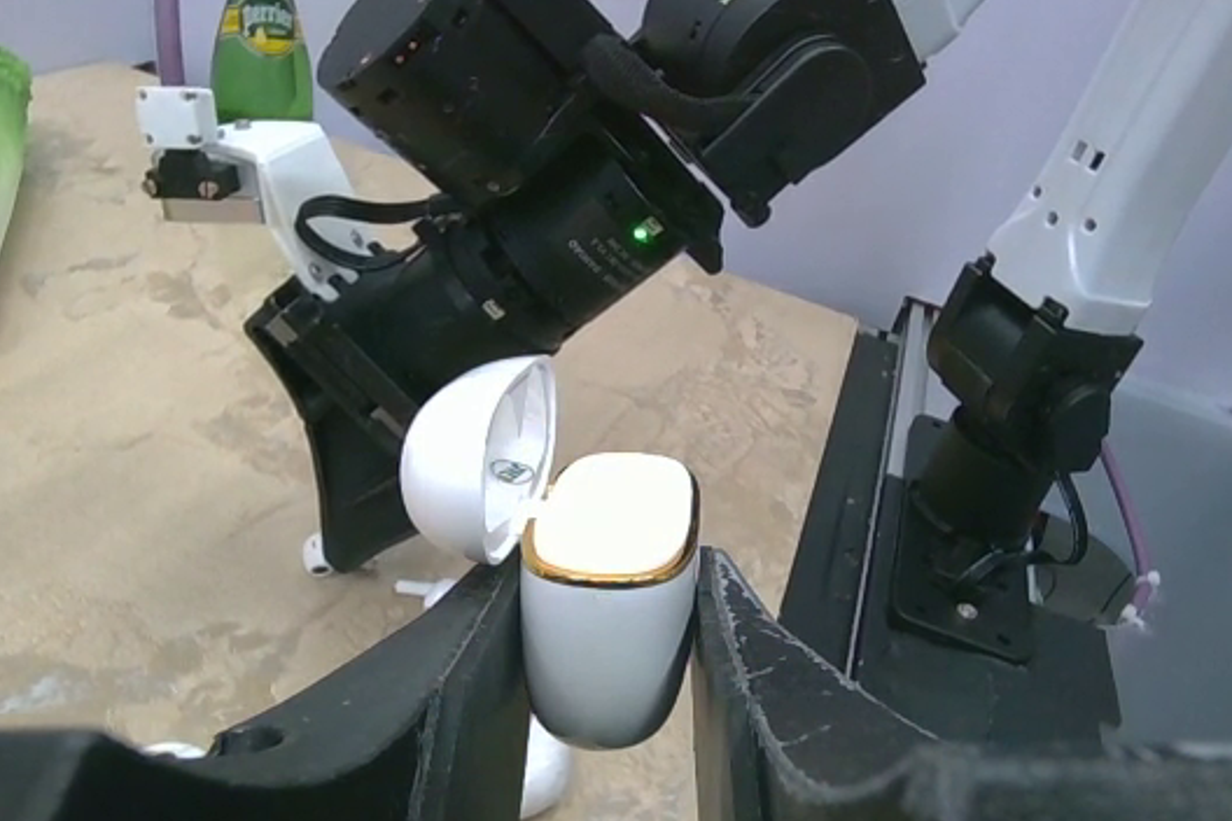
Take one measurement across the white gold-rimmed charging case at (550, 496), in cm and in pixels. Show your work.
Real size ≈ 5.1 cm
Opposite edges: (470, 370), (675, 693)
Apparent size = sqrt((675 - 470)^2 + (693 - 370)^2) = 383 px
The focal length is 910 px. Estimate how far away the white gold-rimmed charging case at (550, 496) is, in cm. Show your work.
Depth = focal length * real size / apparent size = 910 * 5.1 / 383 = 12.1 cm
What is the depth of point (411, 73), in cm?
23.6
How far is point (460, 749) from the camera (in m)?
0.08
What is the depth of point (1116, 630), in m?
0.47
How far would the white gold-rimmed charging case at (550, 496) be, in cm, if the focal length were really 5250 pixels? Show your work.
Depth = focal length * real size / apparent size = 5250 * 5.1 / 383 = 69.9 cm
